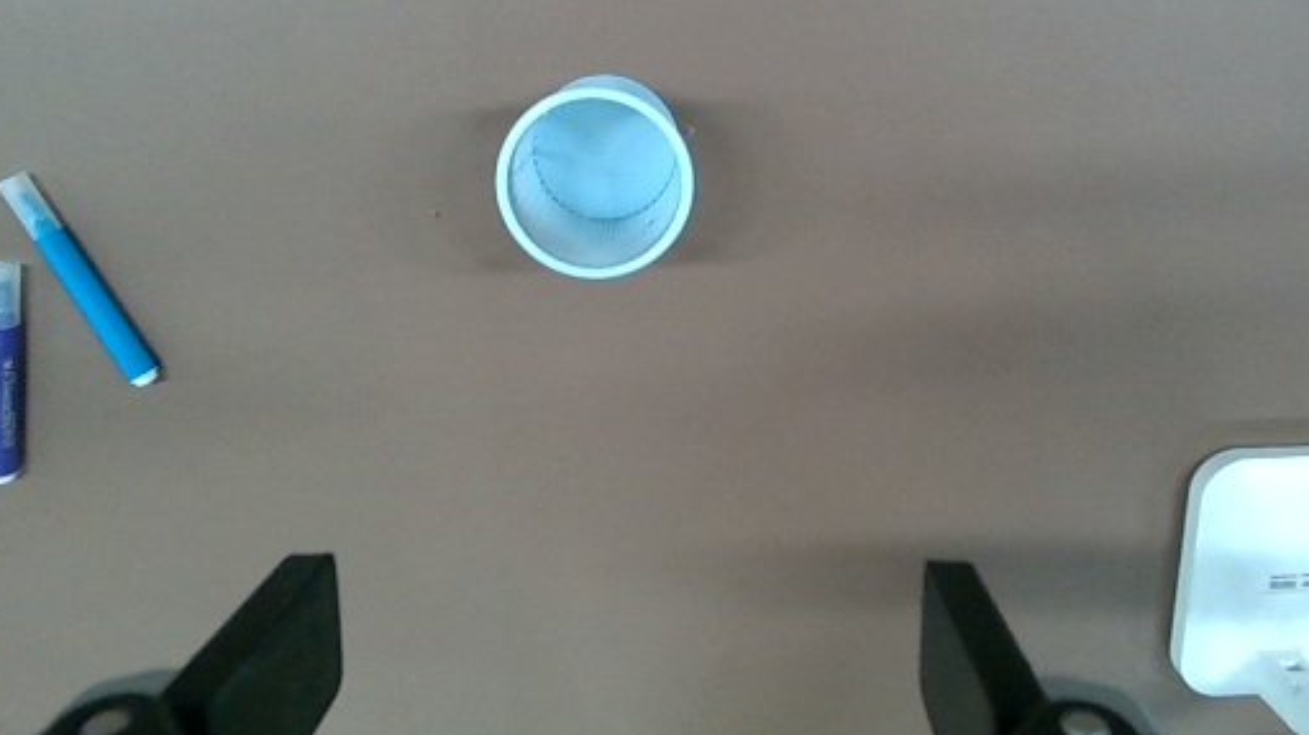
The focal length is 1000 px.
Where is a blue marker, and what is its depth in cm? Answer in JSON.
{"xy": [106, 321], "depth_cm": 55.0}
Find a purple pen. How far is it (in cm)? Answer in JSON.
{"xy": [3, 303], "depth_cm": 54.6}
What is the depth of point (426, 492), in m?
0.592
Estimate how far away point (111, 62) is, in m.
0.527
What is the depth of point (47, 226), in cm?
53.9
